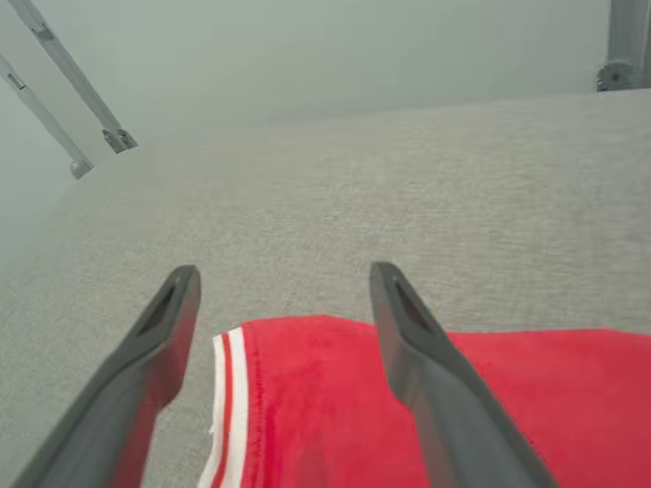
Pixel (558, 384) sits 164mm from the camera.
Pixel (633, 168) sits 240mm from the camera.
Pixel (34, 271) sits 363mm from the camera.
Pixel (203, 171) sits 382mm from the camera.
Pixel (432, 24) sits 580mm from the camera.
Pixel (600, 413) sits 153mm from the camera.
